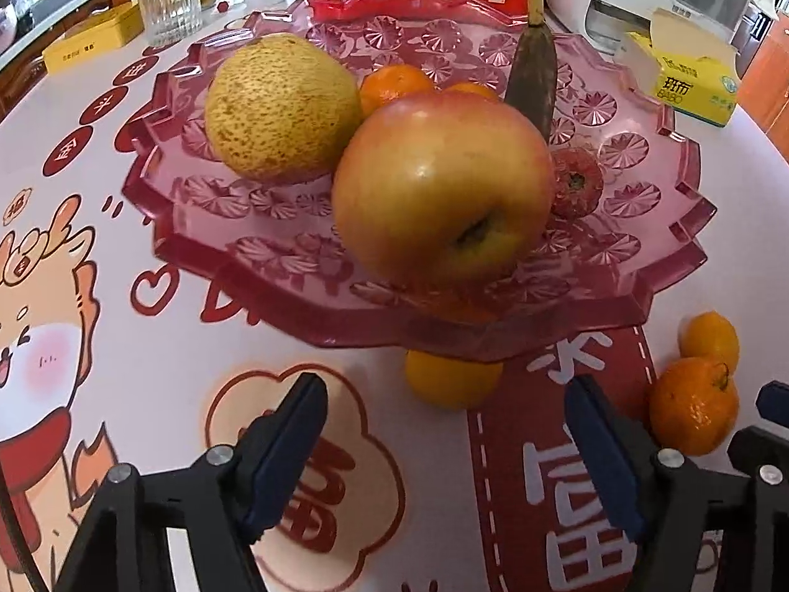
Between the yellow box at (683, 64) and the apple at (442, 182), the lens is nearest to the apple.
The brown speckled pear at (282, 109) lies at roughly four inches from the camera.
